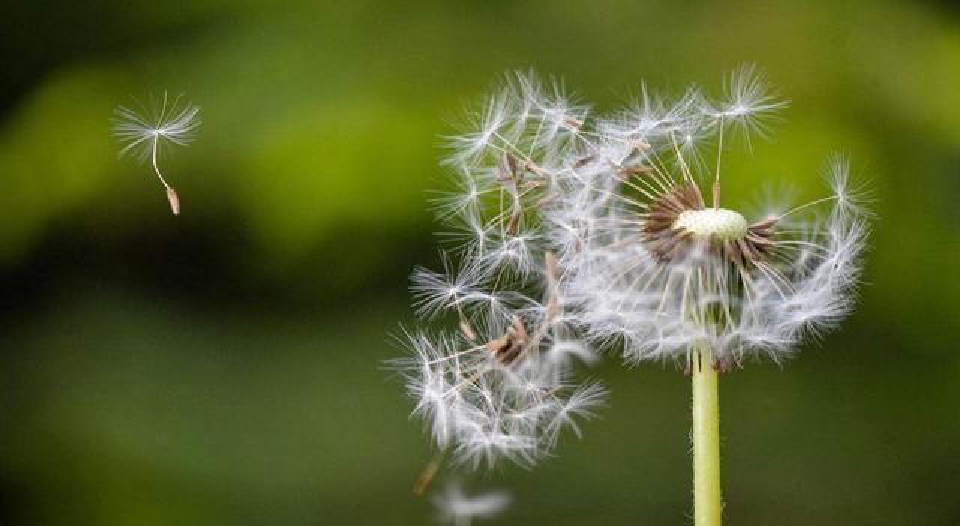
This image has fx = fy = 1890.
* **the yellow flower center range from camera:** 8.8 in.
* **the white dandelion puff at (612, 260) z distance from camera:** 9.7 in.
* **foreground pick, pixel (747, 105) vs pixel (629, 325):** Pixel (629, 325).
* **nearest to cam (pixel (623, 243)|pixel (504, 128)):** Pixel (623, 243).
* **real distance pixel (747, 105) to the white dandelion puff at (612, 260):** 2.0 in.
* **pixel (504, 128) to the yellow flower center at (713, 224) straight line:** 2.5 in.
